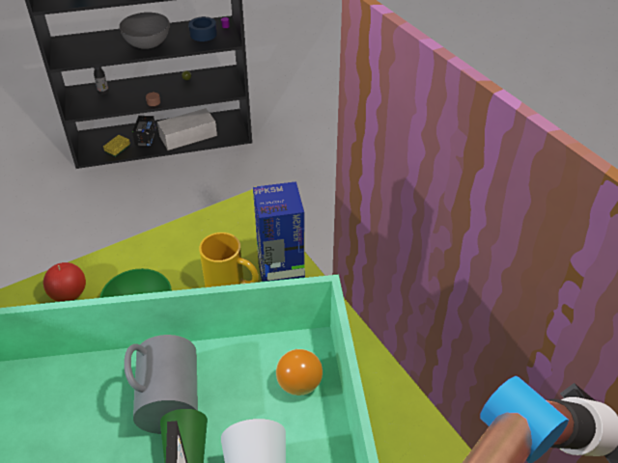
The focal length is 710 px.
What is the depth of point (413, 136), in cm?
124.7
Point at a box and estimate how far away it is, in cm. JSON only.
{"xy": [279, 231], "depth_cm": 113.7}
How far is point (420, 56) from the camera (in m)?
1.142
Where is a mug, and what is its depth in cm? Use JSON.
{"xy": [225, 268], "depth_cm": 118.9}
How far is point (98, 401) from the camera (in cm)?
109.1
